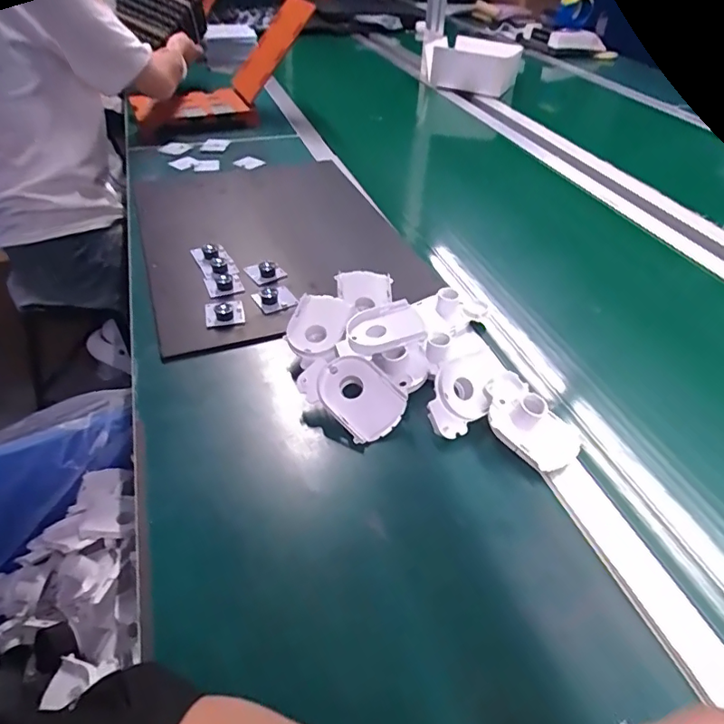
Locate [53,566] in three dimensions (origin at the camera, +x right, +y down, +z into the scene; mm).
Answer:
(-425, 281, 721)

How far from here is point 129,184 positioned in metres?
0.88

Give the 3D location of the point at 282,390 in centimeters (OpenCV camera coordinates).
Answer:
(-8.6, 3.1, 56.7)

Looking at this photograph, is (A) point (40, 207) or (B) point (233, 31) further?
(B) point (233, 31)

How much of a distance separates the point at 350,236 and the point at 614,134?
136.6 cm

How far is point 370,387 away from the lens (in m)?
0.52

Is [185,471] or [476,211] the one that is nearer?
[185,471]

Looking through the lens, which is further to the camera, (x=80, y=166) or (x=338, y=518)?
(x=80, y=166)

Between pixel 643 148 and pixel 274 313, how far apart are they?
181.0 centimetres

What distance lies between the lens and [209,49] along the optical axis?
118.1 cm

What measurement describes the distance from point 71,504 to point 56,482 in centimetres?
6.8

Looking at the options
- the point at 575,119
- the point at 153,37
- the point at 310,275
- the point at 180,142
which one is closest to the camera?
the point at 153,37

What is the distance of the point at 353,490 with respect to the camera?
48.4cm

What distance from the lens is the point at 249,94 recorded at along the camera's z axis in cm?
101.3

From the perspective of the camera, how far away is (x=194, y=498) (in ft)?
1.49

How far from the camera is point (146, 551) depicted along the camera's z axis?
1.389ft

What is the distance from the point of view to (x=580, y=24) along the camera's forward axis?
148.6 centimetres

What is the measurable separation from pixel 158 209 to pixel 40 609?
60.8cm

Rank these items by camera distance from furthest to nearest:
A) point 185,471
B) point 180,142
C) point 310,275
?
point 310,275 → point 180,142 → point 185,471

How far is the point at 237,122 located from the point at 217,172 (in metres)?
0.19

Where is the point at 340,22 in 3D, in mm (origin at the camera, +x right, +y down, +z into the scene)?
(-59, -946, 1457)

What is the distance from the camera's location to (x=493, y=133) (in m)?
1.29

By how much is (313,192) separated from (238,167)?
16.3 centimetres
